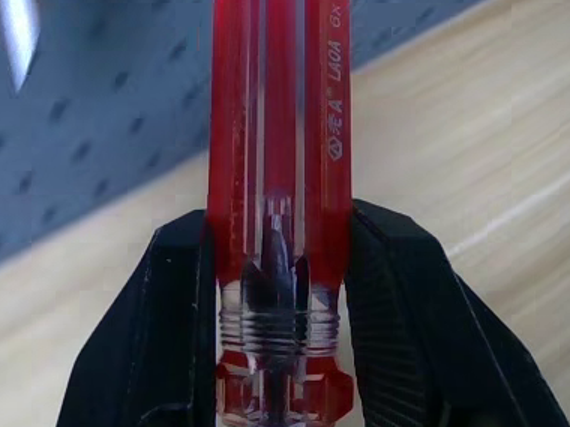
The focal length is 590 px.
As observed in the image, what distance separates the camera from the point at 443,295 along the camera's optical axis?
0.243ft

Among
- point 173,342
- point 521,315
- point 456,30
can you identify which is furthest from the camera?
point 456,30

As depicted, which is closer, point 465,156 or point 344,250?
point 344,250

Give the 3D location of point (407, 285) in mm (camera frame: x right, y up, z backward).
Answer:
(15, -9, -75)

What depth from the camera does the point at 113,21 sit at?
0.555ft

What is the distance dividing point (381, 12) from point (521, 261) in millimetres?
118

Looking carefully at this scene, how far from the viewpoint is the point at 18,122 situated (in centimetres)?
18.0

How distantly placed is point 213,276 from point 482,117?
21.9 centimetres

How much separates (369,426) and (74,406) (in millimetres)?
44

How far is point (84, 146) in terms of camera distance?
0.681ft

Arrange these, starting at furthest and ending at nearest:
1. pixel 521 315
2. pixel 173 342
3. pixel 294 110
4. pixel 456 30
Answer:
1. pixel 456 30
2. pixel 521 315
3. pixel 294 110
4. pixel 173 342

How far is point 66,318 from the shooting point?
0.763ft

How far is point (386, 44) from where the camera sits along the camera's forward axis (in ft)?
0.92

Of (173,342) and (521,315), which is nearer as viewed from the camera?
(173,342)

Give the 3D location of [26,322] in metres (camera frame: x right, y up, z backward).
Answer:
(-0.104, -0.044, -0.232)

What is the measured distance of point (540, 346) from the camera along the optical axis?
0.22 m

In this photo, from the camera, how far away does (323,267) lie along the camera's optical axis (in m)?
0.09

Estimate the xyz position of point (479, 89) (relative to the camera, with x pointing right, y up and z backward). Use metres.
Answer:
(0.090, 0.058, -0.282)

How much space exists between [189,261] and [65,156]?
0.15 metres

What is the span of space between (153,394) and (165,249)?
0.02 m

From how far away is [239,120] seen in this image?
0.305 ft

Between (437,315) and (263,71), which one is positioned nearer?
(437,315)

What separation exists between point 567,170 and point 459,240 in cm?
5.9
